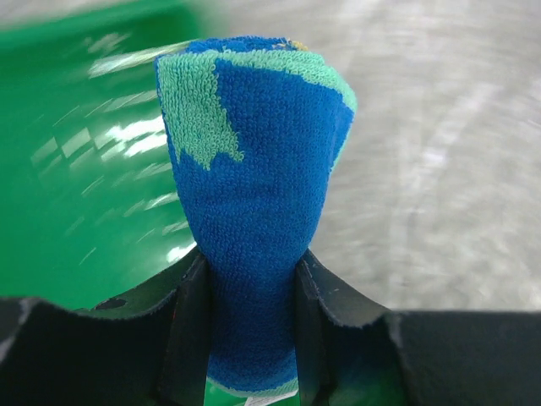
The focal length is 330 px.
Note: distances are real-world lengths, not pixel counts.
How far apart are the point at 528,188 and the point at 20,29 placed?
464mm

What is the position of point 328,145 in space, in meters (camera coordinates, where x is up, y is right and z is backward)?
(0.019, 0.019, -0.105)

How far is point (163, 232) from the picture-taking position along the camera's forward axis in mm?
288

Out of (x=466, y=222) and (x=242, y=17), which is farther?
(x=466, y=222)

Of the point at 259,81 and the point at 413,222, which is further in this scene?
the point at 413,222

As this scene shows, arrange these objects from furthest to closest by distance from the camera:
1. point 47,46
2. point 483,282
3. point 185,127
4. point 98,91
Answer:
point 483,282 → point 98,91 → point 47,46 → point 185,127

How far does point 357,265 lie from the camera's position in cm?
33.3

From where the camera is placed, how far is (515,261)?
36.9 cm

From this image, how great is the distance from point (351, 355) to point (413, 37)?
32.6 cm

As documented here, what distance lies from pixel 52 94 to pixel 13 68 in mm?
29

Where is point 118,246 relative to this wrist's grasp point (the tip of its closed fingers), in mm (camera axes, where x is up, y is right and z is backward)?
(-18, -124, -134)

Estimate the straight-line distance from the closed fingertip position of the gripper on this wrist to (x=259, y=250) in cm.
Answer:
4.2

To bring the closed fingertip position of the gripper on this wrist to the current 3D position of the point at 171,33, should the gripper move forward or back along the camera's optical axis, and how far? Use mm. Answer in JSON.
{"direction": "forward", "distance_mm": 77}

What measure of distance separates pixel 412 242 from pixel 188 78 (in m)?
0.309

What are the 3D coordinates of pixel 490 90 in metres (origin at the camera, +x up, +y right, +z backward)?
(0.113, 0.218, -0.322)

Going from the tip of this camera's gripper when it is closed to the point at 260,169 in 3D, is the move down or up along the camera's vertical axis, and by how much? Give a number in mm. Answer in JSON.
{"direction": "up", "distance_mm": 28}

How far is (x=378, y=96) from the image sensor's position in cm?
30.3

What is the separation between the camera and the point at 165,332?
2.68 inches

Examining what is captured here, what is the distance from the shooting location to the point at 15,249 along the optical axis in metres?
0.268

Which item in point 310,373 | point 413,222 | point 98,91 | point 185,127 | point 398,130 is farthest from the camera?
point 413,222

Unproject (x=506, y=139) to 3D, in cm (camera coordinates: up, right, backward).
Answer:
(6.8, 24.4, -33.6)

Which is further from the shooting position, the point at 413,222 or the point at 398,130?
the point at 413,222

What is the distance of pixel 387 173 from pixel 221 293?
25.0 centimetres

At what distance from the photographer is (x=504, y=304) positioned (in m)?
0.378

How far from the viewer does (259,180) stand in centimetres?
10.1

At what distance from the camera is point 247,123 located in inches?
3.72
